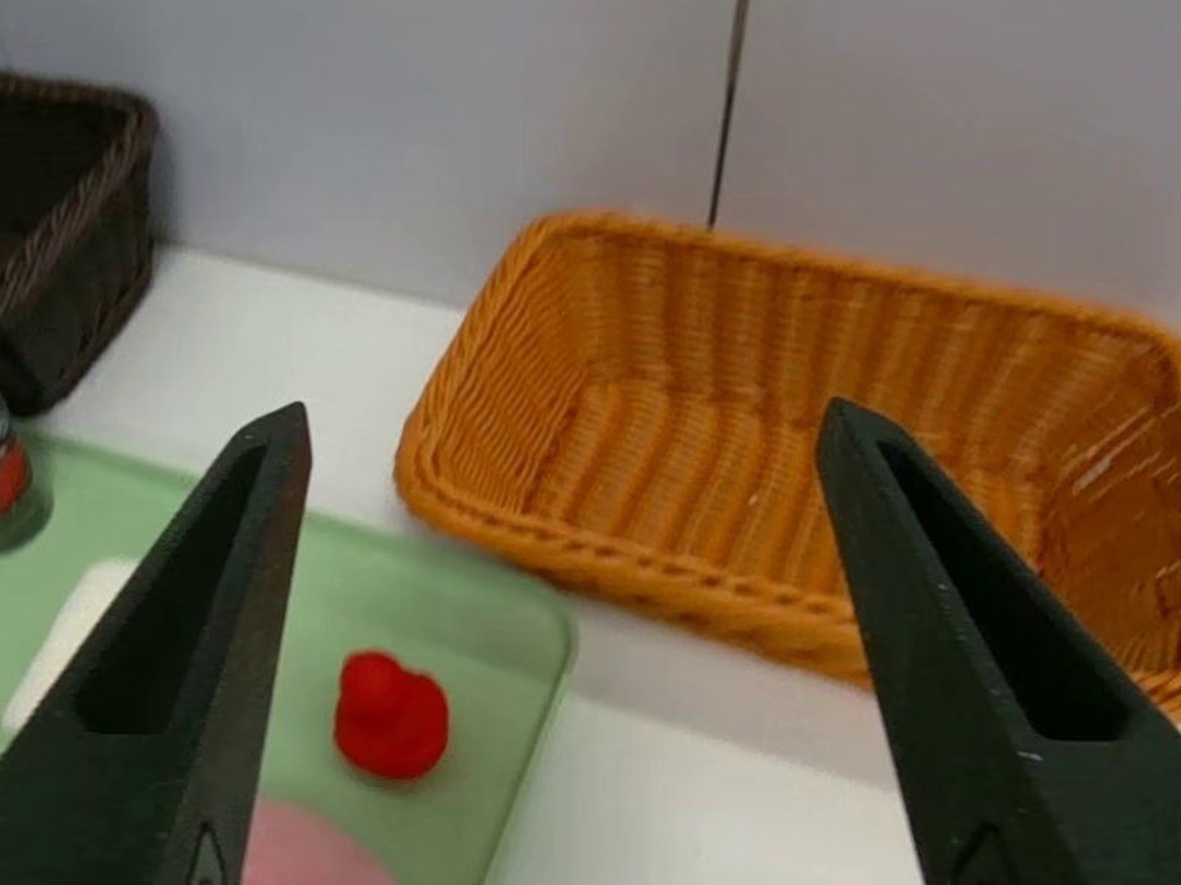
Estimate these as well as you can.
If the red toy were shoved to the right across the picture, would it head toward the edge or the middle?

the middle

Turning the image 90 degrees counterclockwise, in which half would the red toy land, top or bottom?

bottom

